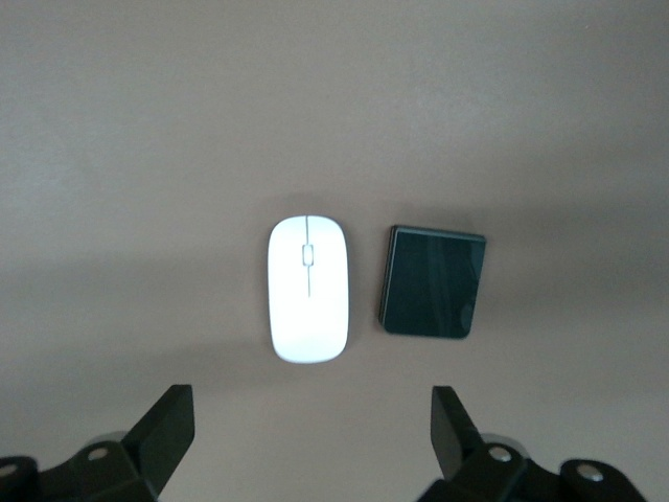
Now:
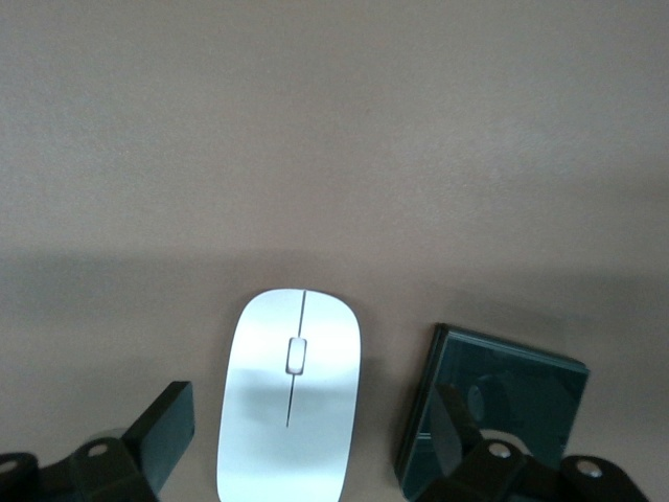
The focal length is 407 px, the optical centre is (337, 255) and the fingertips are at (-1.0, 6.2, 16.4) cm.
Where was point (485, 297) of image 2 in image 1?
[420, 205]
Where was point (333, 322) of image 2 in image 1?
[327, 232]
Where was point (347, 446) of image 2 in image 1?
[346, 308]
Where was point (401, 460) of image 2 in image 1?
[381, 312]
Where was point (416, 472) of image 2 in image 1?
[390, 315]
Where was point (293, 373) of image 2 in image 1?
[308, 265]
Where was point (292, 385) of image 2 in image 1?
[308, 272]
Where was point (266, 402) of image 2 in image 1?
[294, 285]
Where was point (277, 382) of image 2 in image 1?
[299, 272]
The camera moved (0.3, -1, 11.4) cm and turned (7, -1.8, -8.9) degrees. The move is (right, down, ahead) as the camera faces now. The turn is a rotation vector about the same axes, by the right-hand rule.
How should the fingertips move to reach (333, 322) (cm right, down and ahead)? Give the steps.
Match in image 1: (327, 232)
Lens distortion: small
Corrected for the turn = (327, 232) rotated by (-7, 1.8, 8.9) degrees = (340, 281)
Disparity in y = 281 − 322 = -41 px
Pixels from centre = 281 − 255 = 26 px
Depth = (focal length × move down − pixels from centre × move ahead) ÷ disparity = (407 × (-1) − 26 × 11.4) ÷ (-41) = (-407 − 296.4) ÷ (-41) = -703.4 ÷ (-41) = 17.2 cm
Right of the camera = (x − centre x) × depth ÷ focal length = (333 − 337) × 17.2 ÷ 407 = -0.2 cm
Down from the camera = (y − centre y) × depth ÷ focal length = (322 − 255) × 17.2 ÷ 407 = 2.8 cm
Offset = (right, down, depth) − fingertips = (-0.2, 2.8, 17.2) − (-1.0, 6.2, 16.4) = (0.8, -3.4, 0.8) cm
Between the fingers? no
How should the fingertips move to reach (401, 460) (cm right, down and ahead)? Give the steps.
Match in image 1: (381, 312)
Lens distortion: small
Corrected for the turn = (381, 312) rotated by (-7, 1.8, 8.9) degrees = (382, 371)
Disparity in y = 371 − 460 = -89 px
Pixels from centre = 371 − 255 = 116 px
Depth = (focal length × move down − pixels from centre × move ahead) ÷ disparity = (407 × (-1) − 116 × 11.4) ÷ (-89) = (-407 − 1322.4) ÷ (-89) = -1729.4 ÷ (-89) = 19.4 cm
Right of the camera = (x − centre x) × depth ÷ focal length = (401 − 337) × 19.4 ÷ 407 = 3.1 cm
Down from the camera = (y − centre y) × depth ÷ focal length = (460 − 255) × 19.4 ÷ 407 = 9.8 cm
Offset = (right, down, depth) − fingertips = (3.1, 9.8, 19.4) − (-1.0, 6.2, 16.4) = (4.1, 3.6, 3.0) cm
Between the fingers? no
